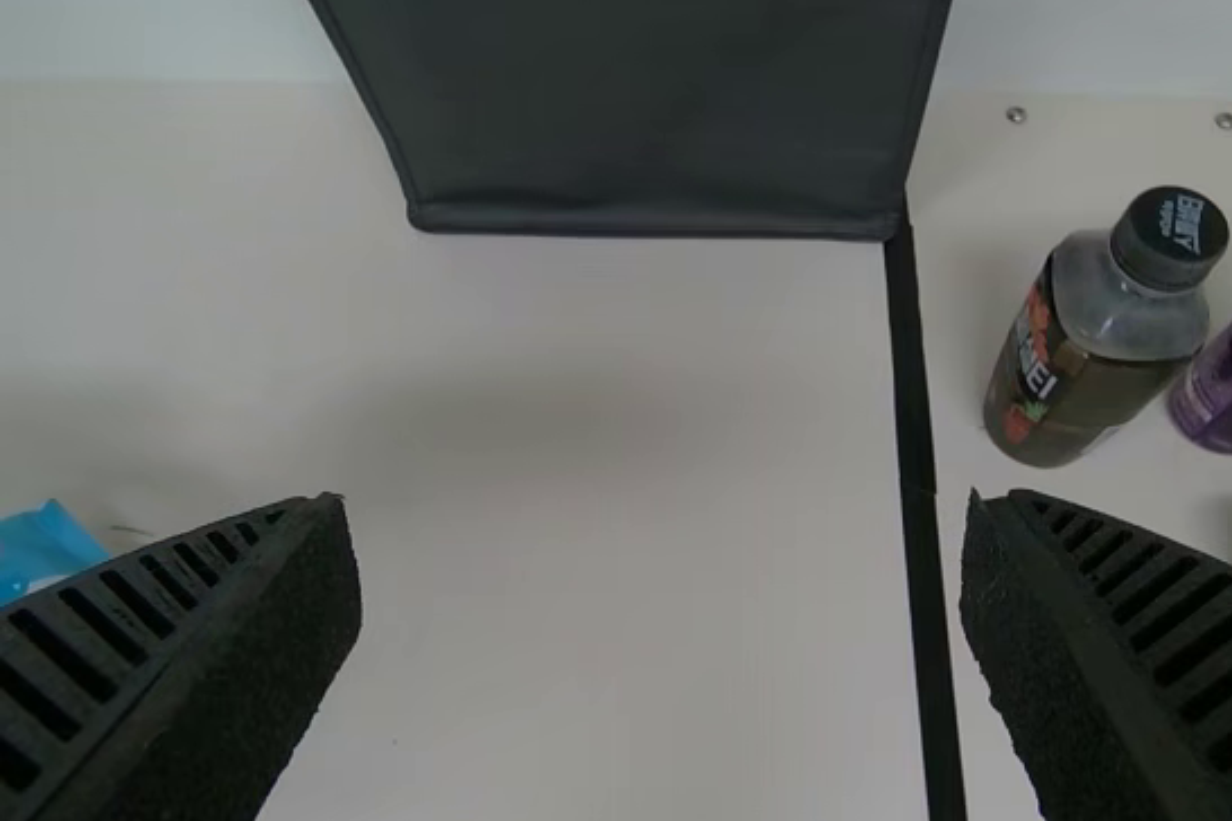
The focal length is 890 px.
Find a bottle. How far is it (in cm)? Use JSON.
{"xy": [1111, 325], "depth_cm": 37.0}
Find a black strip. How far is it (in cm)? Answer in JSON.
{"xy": [905, 316], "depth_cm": 52.3}
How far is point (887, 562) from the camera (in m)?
0.46
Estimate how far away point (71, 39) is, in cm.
56.8
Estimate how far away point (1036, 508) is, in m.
0.11
